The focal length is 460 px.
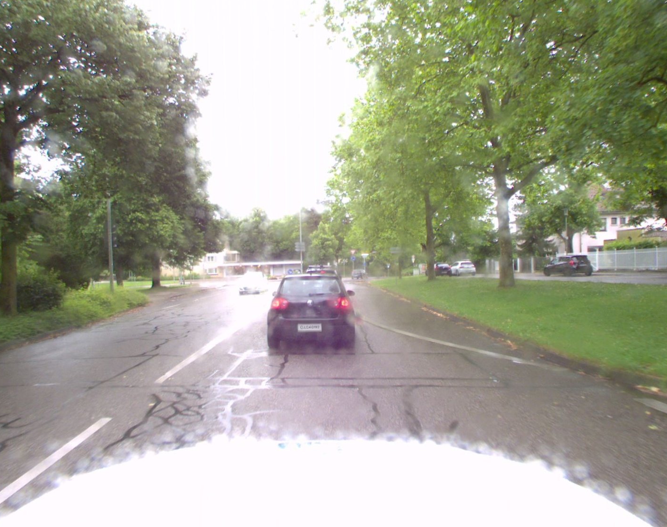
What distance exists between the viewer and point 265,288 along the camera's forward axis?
3186 cm

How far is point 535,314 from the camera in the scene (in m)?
12.4

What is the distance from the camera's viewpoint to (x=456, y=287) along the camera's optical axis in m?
25.4

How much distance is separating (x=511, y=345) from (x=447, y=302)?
8377 mm

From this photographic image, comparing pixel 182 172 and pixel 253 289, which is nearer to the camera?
pixel 182 172

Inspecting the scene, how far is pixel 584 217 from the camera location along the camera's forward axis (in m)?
39.7

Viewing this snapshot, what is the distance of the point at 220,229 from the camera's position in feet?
142

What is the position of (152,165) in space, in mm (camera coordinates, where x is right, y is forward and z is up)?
(-5510, 13564, 2932)

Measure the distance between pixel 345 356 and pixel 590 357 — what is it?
384 cm

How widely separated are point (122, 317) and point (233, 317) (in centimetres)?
555

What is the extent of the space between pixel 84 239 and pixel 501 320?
31.0 meters

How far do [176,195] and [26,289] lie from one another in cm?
551

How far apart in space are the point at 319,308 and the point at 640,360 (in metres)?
5.00

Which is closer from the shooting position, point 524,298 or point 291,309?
point 291,309

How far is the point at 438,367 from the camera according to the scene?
7.30 m

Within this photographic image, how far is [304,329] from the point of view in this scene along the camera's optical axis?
8456mm

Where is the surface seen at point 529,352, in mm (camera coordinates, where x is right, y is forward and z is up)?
(3499, 8522, -1602)

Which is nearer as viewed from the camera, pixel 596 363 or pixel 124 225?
pixel 596 363

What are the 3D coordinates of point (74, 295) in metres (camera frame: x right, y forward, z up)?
(-10.78, 18.34, -1.32)

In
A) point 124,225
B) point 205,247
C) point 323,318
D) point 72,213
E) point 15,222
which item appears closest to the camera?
point 323,318

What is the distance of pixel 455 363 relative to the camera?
7.68 m

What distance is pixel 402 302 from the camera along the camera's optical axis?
21.5 m

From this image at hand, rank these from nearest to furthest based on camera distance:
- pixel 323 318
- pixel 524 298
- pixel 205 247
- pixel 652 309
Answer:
pixel 323 318 < pixel 652 309 < pixel 524 298 < pixel 205 247
